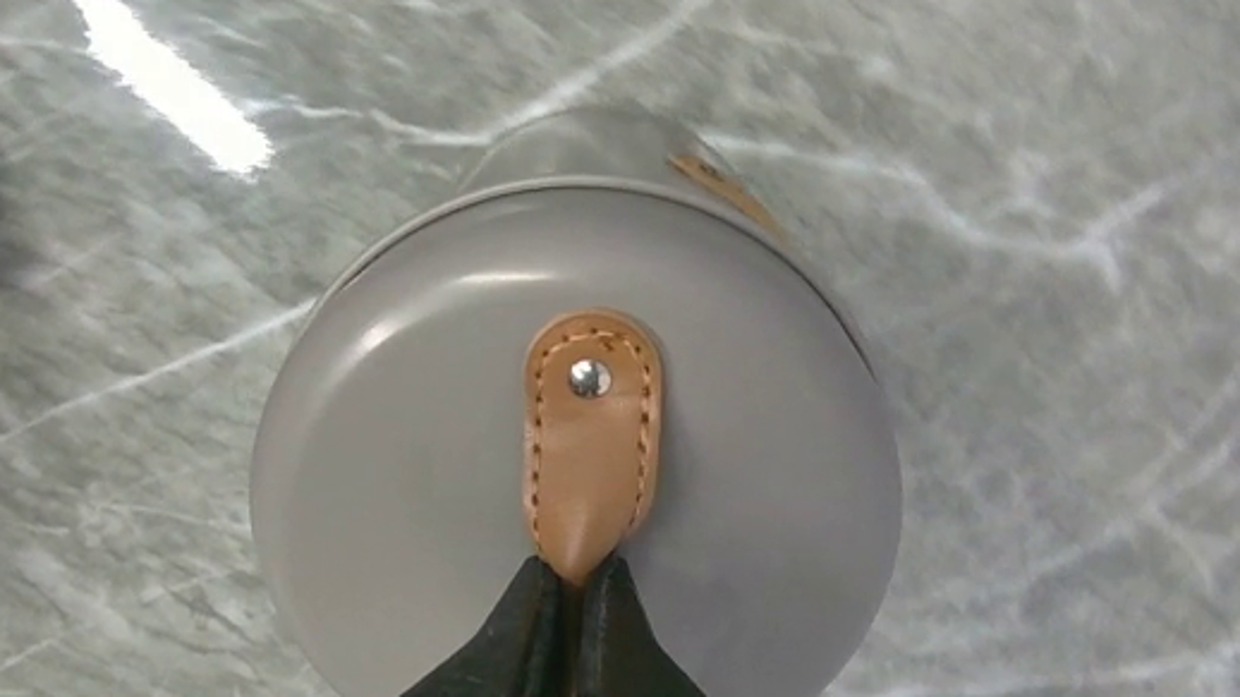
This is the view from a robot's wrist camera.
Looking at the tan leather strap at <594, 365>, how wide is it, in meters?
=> 0.018 meters.
